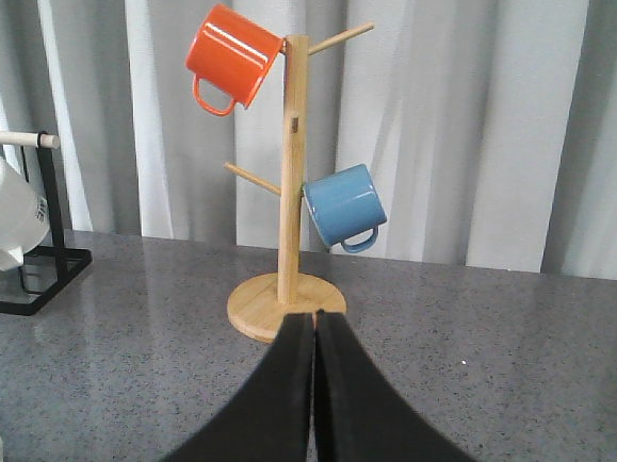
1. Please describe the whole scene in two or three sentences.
A wooden stand with angled pegs and a round base stands on a dark grey speckled surface, with an orange mug hanging on its upper left and a blue mug hanging lower on its right. At the left edge, a white item is partly visible on a black rack, and pale curtain-like material hangs in the background. The dark jaws of a gripper extend into view from the bottom of the picture.
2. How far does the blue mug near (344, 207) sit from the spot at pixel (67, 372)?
11.6 inches.
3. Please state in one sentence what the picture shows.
The picture shows a wooden mug stand holding an orange mug and a blue mug on a dark grey speckled surface, with a dark gripper in the foreground.
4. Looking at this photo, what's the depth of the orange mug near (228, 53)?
17.8 inches.
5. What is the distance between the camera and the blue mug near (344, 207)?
19.8 inches.
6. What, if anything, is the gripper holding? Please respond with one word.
Nothing
